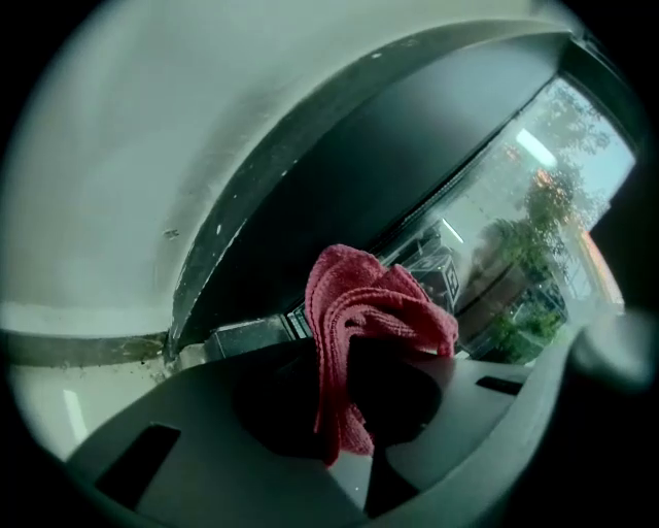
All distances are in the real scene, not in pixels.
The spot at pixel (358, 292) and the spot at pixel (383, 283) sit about 2.2cm from each other.
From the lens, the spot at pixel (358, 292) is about 10.2cm away.
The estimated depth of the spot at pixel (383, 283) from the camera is 11.0cm.
